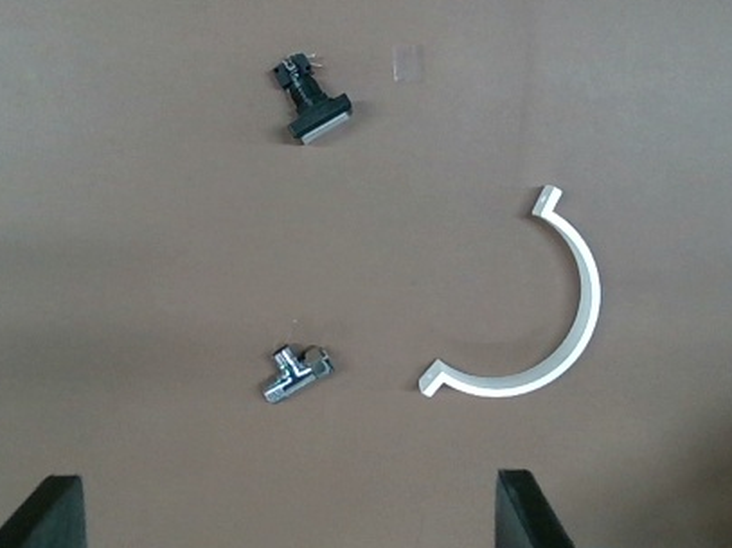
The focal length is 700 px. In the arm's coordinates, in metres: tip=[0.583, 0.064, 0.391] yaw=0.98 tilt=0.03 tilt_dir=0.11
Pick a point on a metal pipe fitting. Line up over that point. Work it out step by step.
Metal pipe fitting: pixel (295, 371)
Spot straight below the gripper: (315, 247)
Error right in the image ≈ -0.018 m
Error up in the image ≈ -0.095 m
Image right, in the arm's axes = (cos(yaw), sin(yaw)) = (cos(0.98), sin(0.98)) = (0.557, 0.830)
Image up, in the arm's axes = (-sin(yaw), cos(yaw)) = (-0.830, 0.557)
Move = error right × image right + error up × image up = -0.018 × (0.557, 0.830) + (-0.095) × (-0.830, 0.557) = (0.069, -0.068) m
Target = tip + move = (0.583, 0.064) + (0.069, -0.068) = (0.652, -0.004) m
Length of the move = √(0.069² + (-0.068)²) = 0.097 m
Lined up already (within 0.02 m)? 0.097 ≥ 0.02, so no
